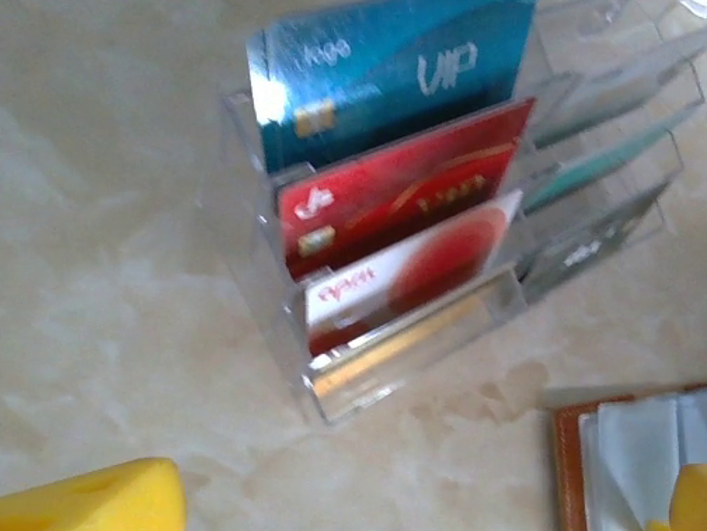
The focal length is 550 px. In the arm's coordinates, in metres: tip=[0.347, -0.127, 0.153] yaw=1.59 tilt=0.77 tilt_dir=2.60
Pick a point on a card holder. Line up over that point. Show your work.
Card holder: pixel (570, 238)
Going straight down, the gripper lands at: (264, 430)
Offset right in the picture ≈ 0.112 m
Offset up in the picture ≈ 0.079 m
Picture right, in the arm's axes = (cos(yaw), sin(yaw)) = (cos(1.59), sin(1.59)) = (-0.019, 1.000)
Picture up, in the arm's axes = (-sin(yaw), cos(yaw)) = (-1.000, -0.019)
Move = offset right × picture right + offset up × picture up = 0.112 × (-0.019, 1.000) + 0.079 × (-1.000, -0.019) = (-0.081, 0.110) m
New position = tip + move = (0.347, -0.127) + (-0.081, 0.110) = (0.266, -0.017) m
Length of the move = √((-0.081)² + 0.110²) = 0.137 m
Lined up before moving (within 0.02 m)? 0.137 ≥ 0.02, so no
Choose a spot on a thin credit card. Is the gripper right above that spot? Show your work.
Thin credit card: pixel (358, 76)
Going straight down, the gripper lands at: (264, 430)
Offset right in the picture ≈ -0.001 m
Offset up in the picture ≈ 0.095 m
Picture right, in the arm's axes = (cos(yaw), sin(yaw)) = (cos(1.59), sin(1.59)) = (-0.019, 1.000)
Picture up, in the arm's axes = (-sin(yaw), cos(yaw)) = (-1.000, -0.019)
Move = offset right × picture right + offset up × picture up = -0.001 × (-0.019, 1.000) + 0.095 × (-1.000, -0.019) = (-0.095, -0.003) m
New position = tip + move = (0.347, -0.127) + (-0.095, -0.003) = (0.252, -0.130) m
Length of the move = √((-0.095)² + (-0.003)²) = 0.095 m
Lined up (within 0.02 m)? 0.095 ≥ 0.02, so no
